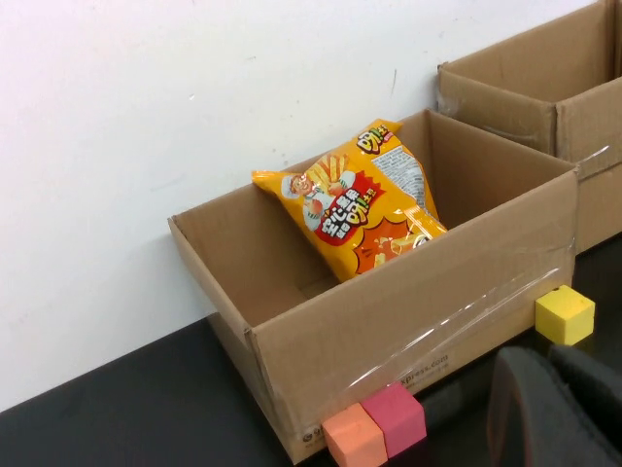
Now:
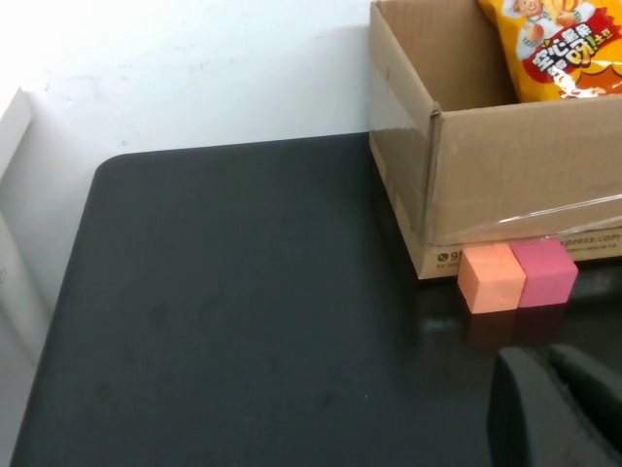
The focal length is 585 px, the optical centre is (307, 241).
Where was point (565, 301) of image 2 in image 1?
[425, 435]
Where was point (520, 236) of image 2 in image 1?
[366, 395]
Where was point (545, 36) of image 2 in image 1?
[324, 207]
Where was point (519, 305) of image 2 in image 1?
[388, 456]
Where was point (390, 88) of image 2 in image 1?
[208, 295]
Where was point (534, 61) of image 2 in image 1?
[323, 230]
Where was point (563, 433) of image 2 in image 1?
on the gripper
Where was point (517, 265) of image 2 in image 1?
[372, 422]
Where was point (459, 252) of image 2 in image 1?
[320, 427]
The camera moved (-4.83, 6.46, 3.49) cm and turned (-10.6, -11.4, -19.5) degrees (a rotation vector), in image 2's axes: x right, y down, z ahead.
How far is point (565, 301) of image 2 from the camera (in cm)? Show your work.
In image 1: (425, 435)
Lens distortion: small
Corrected for the turn = (425, 435) rotated by (10.6, 11.4, 19.5) degrees = (486, 376)
Shift in x = 486 − 565 = -79 px
Pixels from centre = 486 − 307 = 179 px
Depth = (focal length × move right − pixels from centre × move ahead) / shift = (585 × (-4.83) − 179 × 3.49) / (-79) = (-2825.55 − 624.71) / (-79) = -3450.26 / (-79) = 43.7 cm
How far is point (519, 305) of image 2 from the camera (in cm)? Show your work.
In image 1: (388, 456)
Lens distortion: small
Corrected for the turn = (388, 456) rotated by (10.6, 11.4, 19.5) degrees = (443, 380)
Shift in x = 443 − 519 = -76 px
Pixels from centre = 443 − 307 = 136 px
Depth = (focal length × move right − pixels from centre × move ahead) / shift = (585 × (-4.83) − 136 × 3.49) / (-76) = (-2825.55 − 474.64) / (-76) = -3300.19 / (-76) = 43.4 cm
